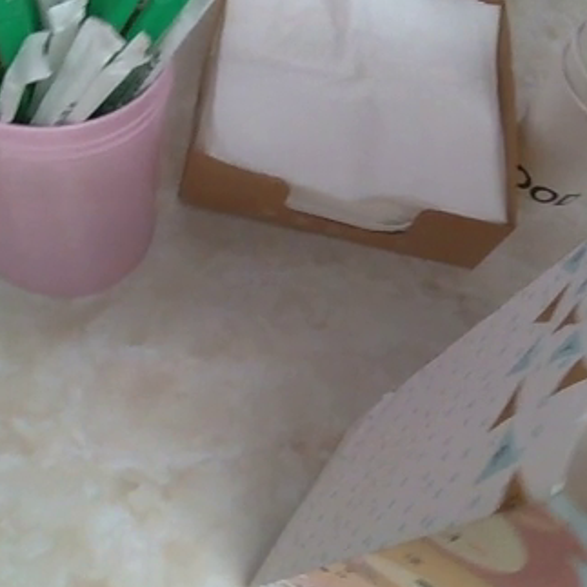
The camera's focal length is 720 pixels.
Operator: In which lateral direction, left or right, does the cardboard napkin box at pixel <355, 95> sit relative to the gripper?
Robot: right
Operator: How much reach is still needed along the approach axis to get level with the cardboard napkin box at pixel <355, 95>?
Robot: approx. 15.8 in
